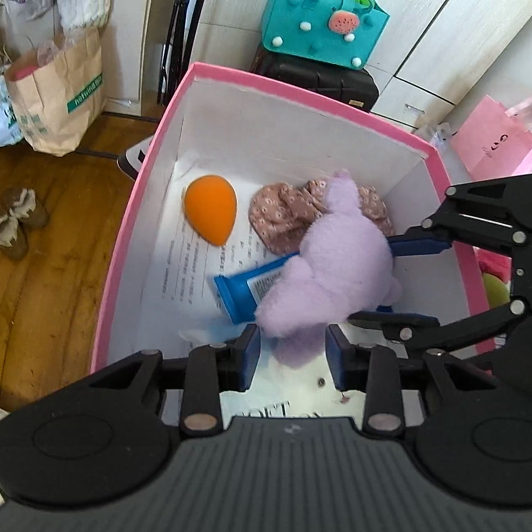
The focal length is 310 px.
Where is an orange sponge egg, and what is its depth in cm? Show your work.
Position in the image: (210, 214)
Endpoints: (209, 175), (209, 243)
Size in the image = 243 - 175 = 68 px
Actual size: about 5.0 cm
Depth = focal length * actual size / size in the image = 310 * 5.0 / 68 = 22.8 cm
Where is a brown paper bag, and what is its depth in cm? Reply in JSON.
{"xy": [58, 96], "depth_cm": 57.9}
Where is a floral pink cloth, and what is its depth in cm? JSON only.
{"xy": [288, 214], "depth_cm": 25.3}
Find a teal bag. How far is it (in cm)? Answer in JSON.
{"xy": [322, 29], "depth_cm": 61.8}
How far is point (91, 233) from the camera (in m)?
0.83
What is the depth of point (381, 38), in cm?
79.4
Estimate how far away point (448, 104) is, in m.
1.05
